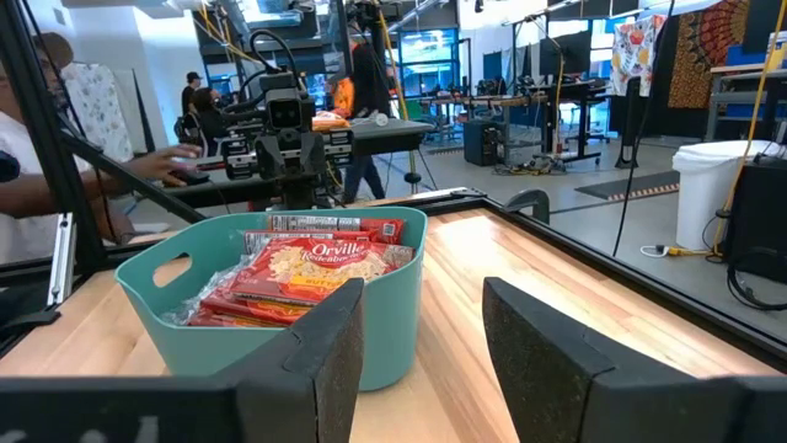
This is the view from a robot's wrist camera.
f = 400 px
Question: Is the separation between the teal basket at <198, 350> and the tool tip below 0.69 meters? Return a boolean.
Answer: True

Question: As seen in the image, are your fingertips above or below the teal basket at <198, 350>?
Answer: Above

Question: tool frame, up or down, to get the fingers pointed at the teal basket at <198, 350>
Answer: Down

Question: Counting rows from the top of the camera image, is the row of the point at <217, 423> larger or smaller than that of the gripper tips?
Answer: Larger

